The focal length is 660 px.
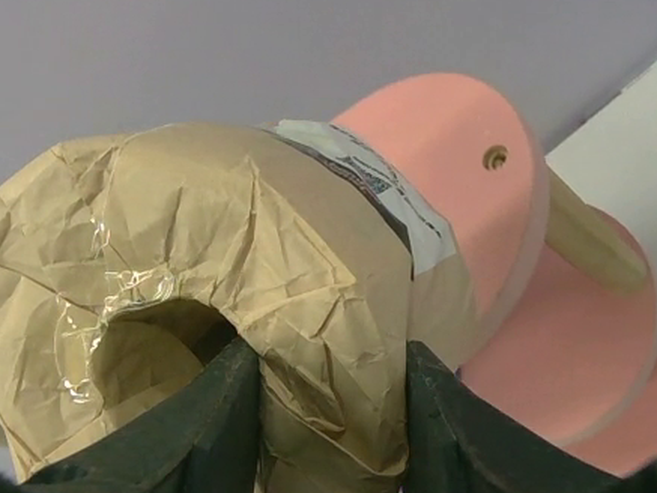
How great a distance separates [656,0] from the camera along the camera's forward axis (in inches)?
24.59

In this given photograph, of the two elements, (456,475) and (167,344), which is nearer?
(456,475)

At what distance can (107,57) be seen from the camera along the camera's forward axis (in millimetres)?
526

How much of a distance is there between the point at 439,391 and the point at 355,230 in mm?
39

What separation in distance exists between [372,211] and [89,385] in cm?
7.2

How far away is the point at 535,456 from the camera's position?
0.078 metres

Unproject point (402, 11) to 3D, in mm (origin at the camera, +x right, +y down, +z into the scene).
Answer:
(64, -202, 566)

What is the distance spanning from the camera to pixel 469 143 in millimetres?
321

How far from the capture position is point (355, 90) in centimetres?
60.7

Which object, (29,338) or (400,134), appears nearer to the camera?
(29,338)

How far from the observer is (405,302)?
0.132 m

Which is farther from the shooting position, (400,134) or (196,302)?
(400,134)

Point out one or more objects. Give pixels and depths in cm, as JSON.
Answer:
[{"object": "shelf", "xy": [581, 340], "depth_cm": 41.5}]

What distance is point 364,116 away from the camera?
0.386 metres

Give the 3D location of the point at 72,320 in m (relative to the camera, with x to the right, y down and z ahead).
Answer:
(-0.054, 0.016, 0.139)

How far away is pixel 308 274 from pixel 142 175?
4.0 centimetres

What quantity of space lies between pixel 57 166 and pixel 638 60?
2.218 feet

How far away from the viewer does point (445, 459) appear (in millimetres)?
77
